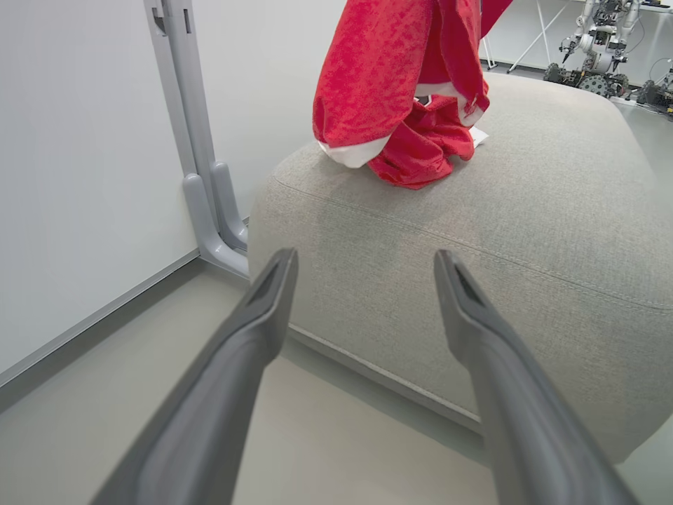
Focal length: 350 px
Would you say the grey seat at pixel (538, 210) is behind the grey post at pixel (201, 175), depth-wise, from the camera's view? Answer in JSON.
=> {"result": false}
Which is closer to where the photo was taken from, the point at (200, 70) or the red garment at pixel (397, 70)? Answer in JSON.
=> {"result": "red garment at pixel (397, 70)"}
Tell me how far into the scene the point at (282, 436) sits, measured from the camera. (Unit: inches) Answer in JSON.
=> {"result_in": 20.2}
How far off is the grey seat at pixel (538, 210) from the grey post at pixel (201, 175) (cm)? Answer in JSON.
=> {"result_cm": 59.5}
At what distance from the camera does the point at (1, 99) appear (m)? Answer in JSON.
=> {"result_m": 0.392}
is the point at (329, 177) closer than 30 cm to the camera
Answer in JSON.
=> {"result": false}
